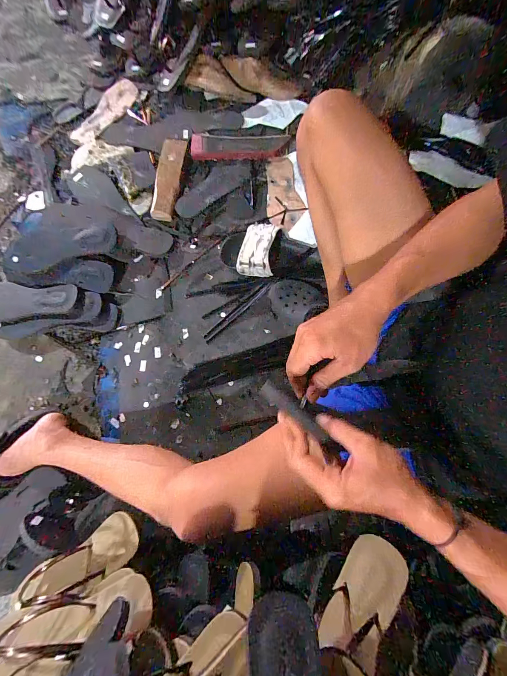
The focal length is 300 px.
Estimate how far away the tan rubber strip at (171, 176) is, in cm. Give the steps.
Endpoints: (175, 139), (160, 221)
Physical span: about 20.5 cm
Apparent span = sqrt((175 - 160)^2 + (221 - 139)^2) = 83 px
Depth = focal length * physical span / apparent span = 300 * 20.5 / 83 = 74.1 cm
